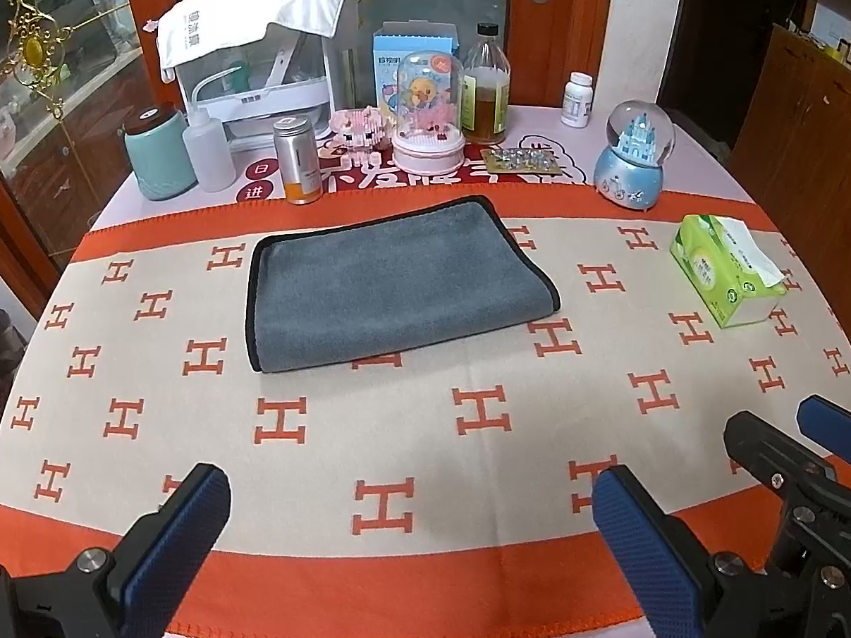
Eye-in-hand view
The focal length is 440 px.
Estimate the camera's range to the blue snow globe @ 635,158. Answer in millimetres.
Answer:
It's about 490 millimetres away.
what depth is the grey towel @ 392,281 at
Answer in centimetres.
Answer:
Depth: 45 centimetres.
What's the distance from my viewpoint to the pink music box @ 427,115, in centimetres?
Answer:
Close to 54 centimetres.
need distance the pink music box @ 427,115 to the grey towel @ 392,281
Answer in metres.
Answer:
Somewhere around 0.27 metres.
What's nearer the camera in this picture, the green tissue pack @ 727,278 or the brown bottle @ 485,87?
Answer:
The green tissue pack is closest.
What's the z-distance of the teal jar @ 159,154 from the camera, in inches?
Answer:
About 21 inches.
